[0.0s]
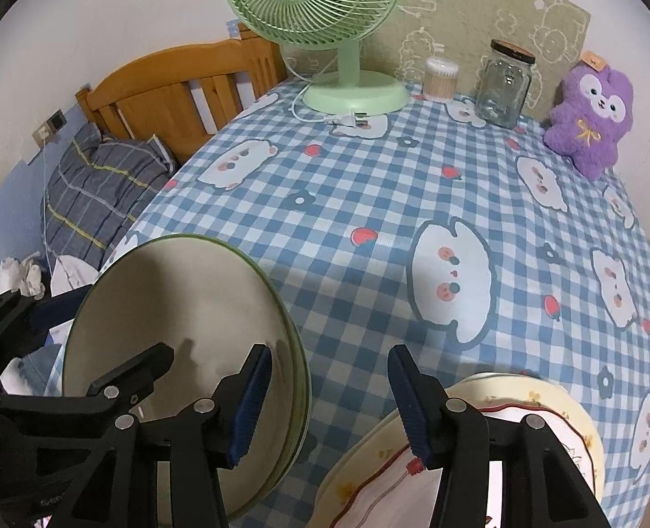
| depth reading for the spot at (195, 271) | 12.8cm |
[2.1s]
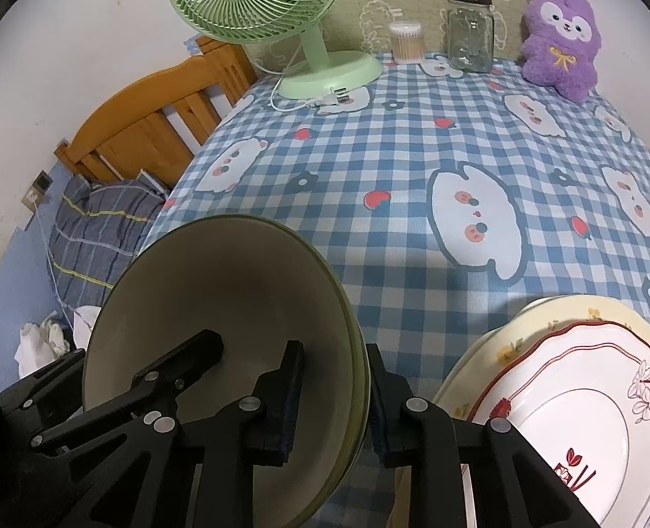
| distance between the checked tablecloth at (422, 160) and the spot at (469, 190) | 5.5cm |
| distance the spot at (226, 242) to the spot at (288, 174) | 17.6cm |
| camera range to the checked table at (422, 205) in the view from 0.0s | 25.6cm |
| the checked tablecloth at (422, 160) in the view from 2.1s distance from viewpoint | 23.7cm |
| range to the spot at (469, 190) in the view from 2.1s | 20.7cm |
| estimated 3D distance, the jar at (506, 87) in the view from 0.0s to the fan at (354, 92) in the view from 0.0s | 23.0cm |
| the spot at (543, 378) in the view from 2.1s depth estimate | 9.0cm |
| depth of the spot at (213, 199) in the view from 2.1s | 28.1cm |
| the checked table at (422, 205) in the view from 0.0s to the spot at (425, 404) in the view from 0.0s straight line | 21.6cm |
